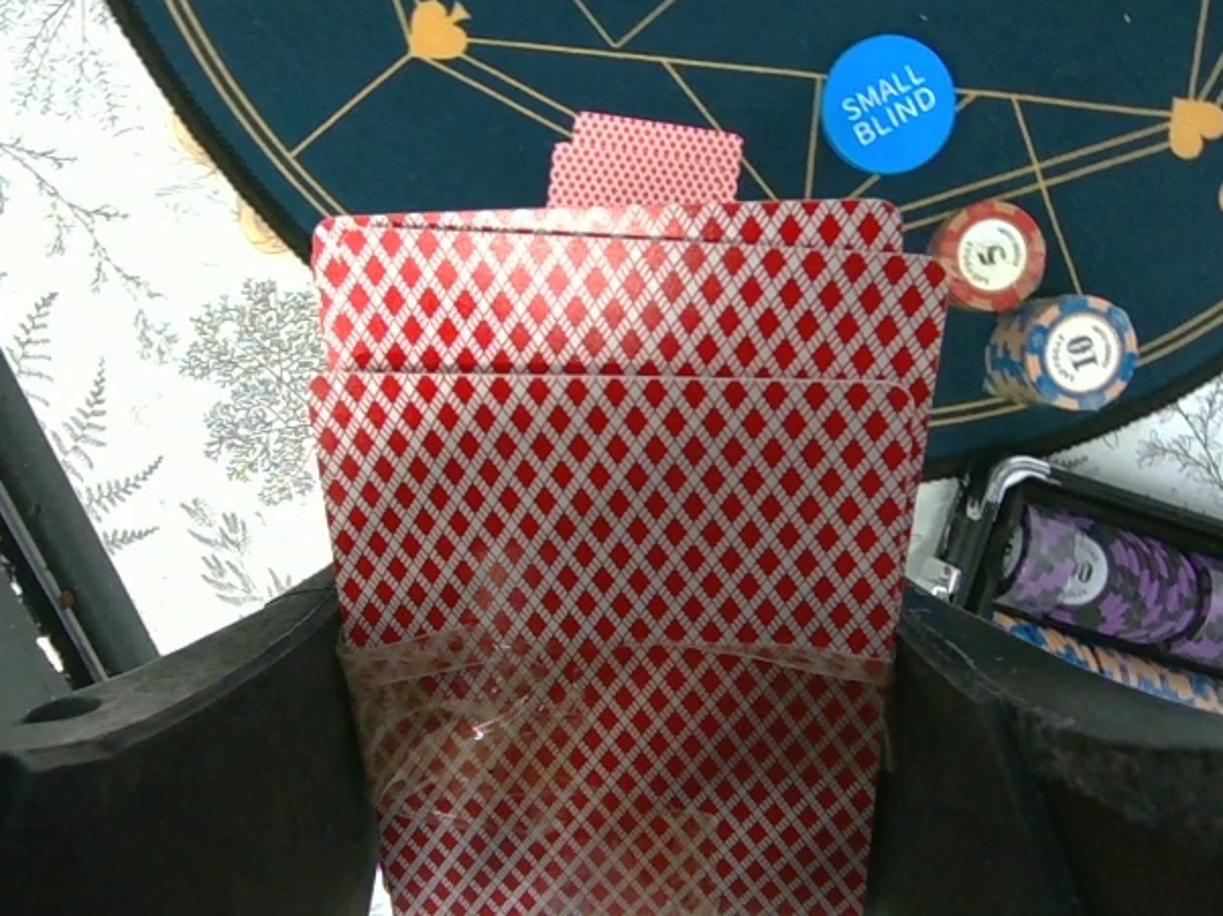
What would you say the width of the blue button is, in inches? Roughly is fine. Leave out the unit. 2
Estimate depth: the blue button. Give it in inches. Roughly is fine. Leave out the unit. 13
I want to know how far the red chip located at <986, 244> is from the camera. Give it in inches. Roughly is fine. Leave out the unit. 13
